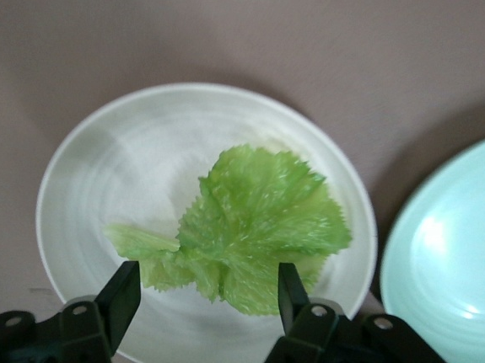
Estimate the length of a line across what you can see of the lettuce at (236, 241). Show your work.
True span ≈ 13.3 cm
Opposite edges: (159, 291), (326, 183)
Apparent span = √((326 − 159)² + (291 − 183)²) = 199 px
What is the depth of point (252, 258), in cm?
19.1
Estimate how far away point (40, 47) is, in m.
0.212
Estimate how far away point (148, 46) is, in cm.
20.7
